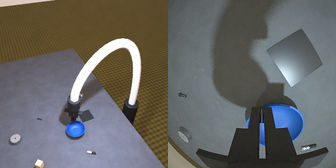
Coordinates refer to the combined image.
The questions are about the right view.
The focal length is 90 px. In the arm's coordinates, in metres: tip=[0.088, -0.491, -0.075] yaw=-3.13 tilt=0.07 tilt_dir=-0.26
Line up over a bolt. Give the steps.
Bolt: pixel (181, 95)
Spot straight below the gripper: (262, 108)
Error right in the image ≈ -0.206 m
Error up in the image ≈ -0.001 m
Image right, in the arm's axes = (cos(yaw), sin(yaw)) = (cos(-3.13), sin(-3.13)) = (-1.000, -0.012)
Image up, in the arm's axes = (-sin(yaw), cos(yaw)) = (0.012, -1.000)
Move = error right × image right + error up × image up = -0.206 × (-1.000, -0.012) + (-0.001) × (0.012, -1.000) = (0.206, 0.003) m
New position = tip + move = (0.088, -0.491) + (0.206, 0.003) = (0.294, -0.488) m
Length of the move = √(0.206² + 0.003²) = 0.206 m
Lined up before the move (within 0.02 m)? 0.206 ≥ 0.02, so no
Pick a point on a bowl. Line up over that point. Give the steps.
Bowl: pixel (283, 120)
Spot straight below the gripper: (262, 108)
Error right in the image ≈ 0.041 m
Error up in the image ≈ -0.042 m
Image right, in the arm's axes = (cos(yaw), sin(yaw)) = (cos(-3.13), sin(-3.13)) = (-1.000, -0.012)
Image up, in the arm's axes = (-sin(yaw), cos(yaw)) = (0.012, -1.000)
Move = error right × image right + error up × image up = 0.041 × (-1.000, -0.012) + (-0.042) × (0.012, -1.000) = (-0.042, 0.042) m
New position = tip + move = (0.088, -0.491) + (-0.042, 0.042) = (0.046, -0.449) m
Length of the move = √((-0.042)² + 0.042²) = 0.059 m
Lined up before the move (within 0.02 m)? 0.059 ≥ 0.02, so no
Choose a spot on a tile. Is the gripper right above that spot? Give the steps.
Tile: pixel (295, 57)
Spot straight below the gripper: (262, 108)
Error right in the image ≈ 0.052 m
Error up in the image ≈ 0.075 m
Image right, in the arm's axes = (cos(yaw), sin(yaw)) = (cos(-3.13), sin(-3.13)) = (-1.000, -0.012)
Image up, in the arm's axes = (-sin(yaw), cos(yaw)) = (0.012, -1.000)
Move = error right × image right + error up × image up = 0.052 × (-1.000, -0.012) + 0.075 × (0.012, -1.000) = (-0.051, -0.076) m
New position = tip + move = (0.088, -0.491) + (-0.051, -0.076) = (0.037, -0.567) m
Length of the move = √((-0.051)² + (-0.076)²) = 0.092 m
Lined up (within 0.02 m)? 0.092 ≥ 0.02, so no
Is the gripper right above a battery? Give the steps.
Battery: pixel (308, 147)
Spot straight below the gripper: (262, 108)
Error right in the image ≈ 0.123 m
Error up in the image ≈ -0.141 m
Image right, in the arm's axes = (cos(yaw), sin(yaw)) = (cos(-3.13), sin(-3.13)) = (-1.000, -0.012)
Image up, in the arm's axes = (-sin(yaw), cos(yaw)) = (0.012, -1.000)
Move = error right × image right + error up × image up = 0.123 × (-1.000, -0.012) + (-0.141) × (0.012, -1.000) = (-0.125, 0.140) m
New position = tip + move = (0.088, -0.491) + (-0.125, 0.140) = (-0.037, -0.351) m
Length of the move = √((-0.125)² + 0.140²) = 0.188 m
Lined up (within 0.02 m)? 0.188 ≥ 0.02, so no
